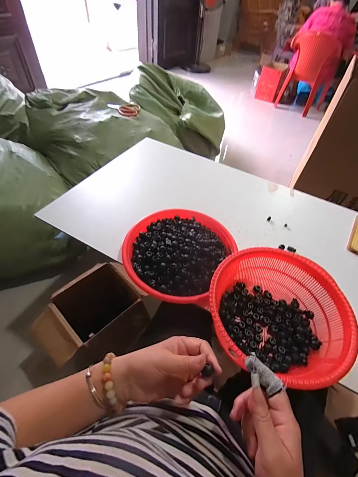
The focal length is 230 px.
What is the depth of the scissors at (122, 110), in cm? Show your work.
Edges: (107, 107), (140, 107)
Real size parallel to the image plane: about 15.8 cm
Size in the image = 140 - 107 = 33 px
Depth = focal length * real size / size in the image = 230 * 15.8 / 33 = 110.1 cm
